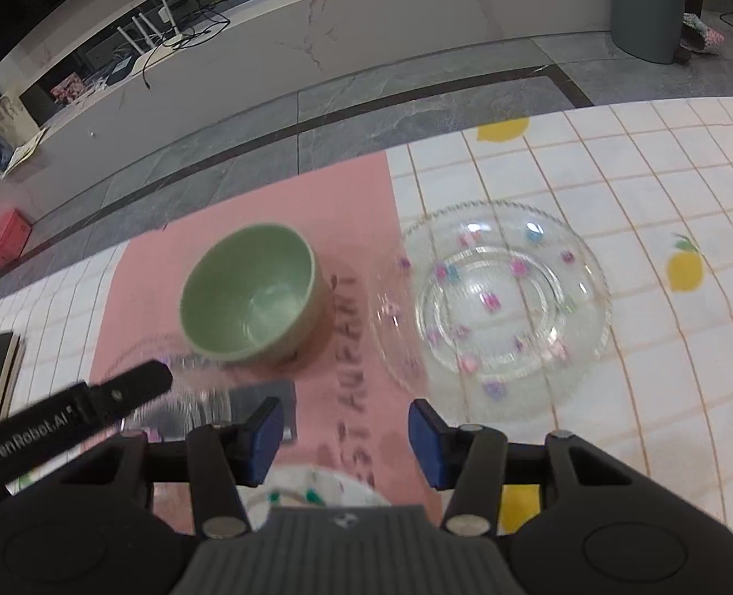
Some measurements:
How far does the camera sit from the point at (x=199, y=419)? Round it. 10 in
Which is the closer of the two, the point at (x=306, y=183) or the point at (x=112, y=169)? The point at (x=306, y=183)
Which is nearer to us in this shot, the point at (x=481, y=158) or the point at (x=366, y=140)? The point at (x=481, y=158)
I'd like the distance from the camera to the point at (x=392, y=131). Round it. 39 in
What distance is the point at (x=219, y=293) from the camera at? Round it. 11 in
